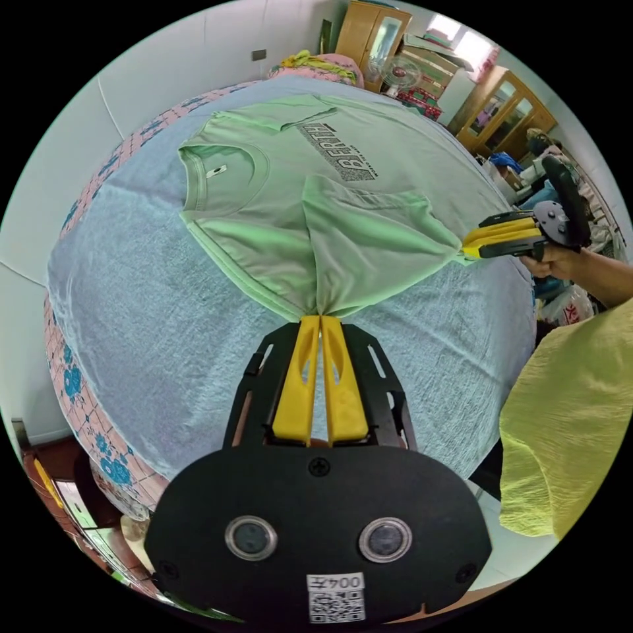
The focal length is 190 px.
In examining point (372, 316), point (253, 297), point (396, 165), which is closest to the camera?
point (253, 297)

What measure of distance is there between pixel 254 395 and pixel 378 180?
36.1 centimetres

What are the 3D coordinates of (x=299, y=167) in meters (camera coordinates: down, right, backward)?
(-0.258, -0.030, -0.246)

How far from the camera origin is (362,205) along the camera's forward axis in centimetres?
24.2

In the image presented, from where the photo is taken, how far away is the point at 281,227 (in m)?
0.213

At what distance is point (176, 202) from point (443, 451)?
0.587 m

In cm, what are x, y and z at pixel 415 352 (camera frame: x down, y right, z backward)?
(4.1, 13.1, -22.9)

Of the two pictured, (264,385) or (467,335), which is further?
(467,335)

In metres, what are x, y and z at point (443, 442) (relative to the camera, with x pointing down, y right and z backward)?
(0.188, 0.197, -0.215)

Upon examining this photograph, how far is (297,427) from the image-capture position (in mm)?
62

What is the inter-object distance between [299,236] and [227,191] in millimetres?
151

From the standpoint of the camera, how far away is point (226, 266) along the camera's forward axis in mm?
190

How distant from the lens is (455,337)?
0.242m

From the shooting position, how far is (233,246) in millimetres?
191

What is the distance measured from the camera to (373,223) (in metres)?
0.233

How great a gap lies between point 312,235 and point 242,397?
19.9cm

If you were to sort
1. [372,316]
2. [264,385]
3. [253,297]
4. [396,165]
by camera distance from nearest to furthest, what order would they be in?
[264,385]
[253,297]
[372,316]
[396,165]

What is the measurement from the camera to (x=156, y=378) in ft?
0.558

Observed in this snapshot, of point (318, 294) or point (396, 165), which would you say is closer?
point (318, 294)

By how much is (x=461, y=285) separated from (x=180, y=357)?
0.430 m

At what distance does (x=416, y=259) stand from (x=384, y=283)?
7.4 centimetres

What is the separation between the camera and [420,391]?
0.728ft

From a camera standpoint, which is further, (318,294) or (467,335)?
(467,335)
